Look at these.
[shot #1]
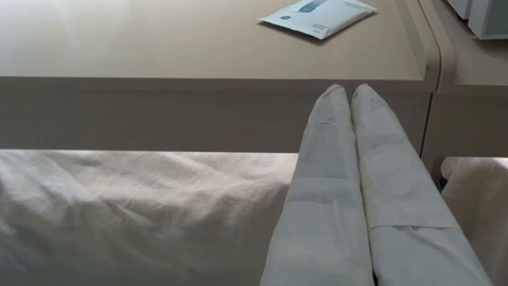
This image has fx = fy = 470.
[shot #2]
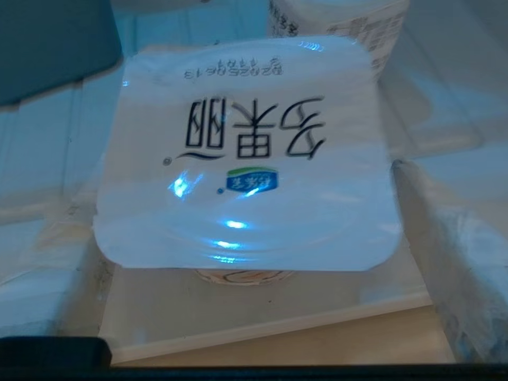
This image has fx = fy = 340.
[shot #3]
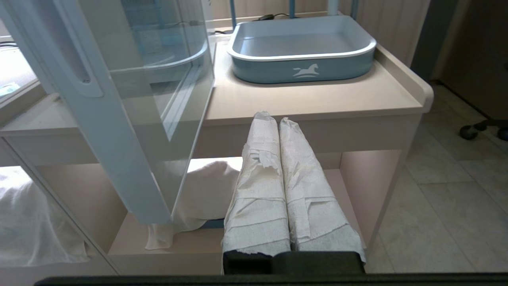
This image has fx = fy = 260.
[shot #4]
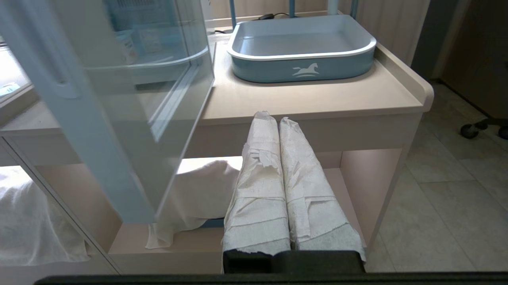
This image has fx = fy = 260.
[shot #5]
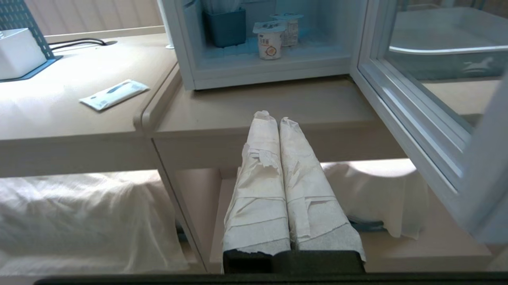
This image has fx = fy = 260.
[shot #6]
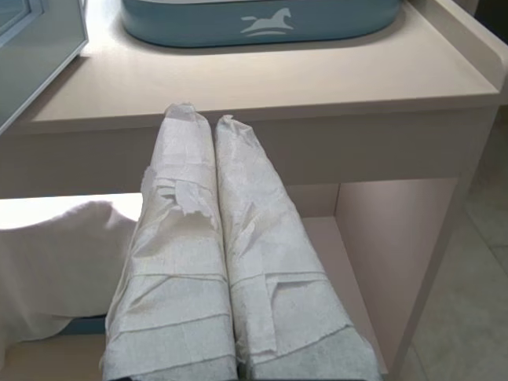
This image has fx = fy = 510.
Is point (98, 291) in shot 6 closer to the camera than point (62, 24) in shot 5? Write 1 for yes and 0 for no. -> 1
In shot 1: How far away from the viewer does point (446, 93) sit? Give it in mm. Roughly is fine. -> 463 mm
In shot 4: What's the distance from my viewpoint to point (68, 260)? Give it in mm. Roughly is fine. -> 834 mm
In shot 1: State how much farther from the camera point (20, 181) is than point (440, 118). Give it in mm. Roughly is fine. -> 365 mm
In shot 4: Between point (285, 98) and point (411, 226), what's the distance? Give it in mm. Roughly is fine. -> 1145 mm
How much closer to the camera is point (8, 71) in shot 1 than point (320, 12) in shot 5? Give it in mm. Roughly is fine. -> 114 mm
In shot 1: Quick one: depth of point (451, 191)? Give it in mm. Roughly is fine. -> 798 mm
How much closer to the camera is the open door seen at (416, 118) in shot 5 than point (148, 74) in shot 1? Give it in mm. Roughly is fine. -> 179 mm
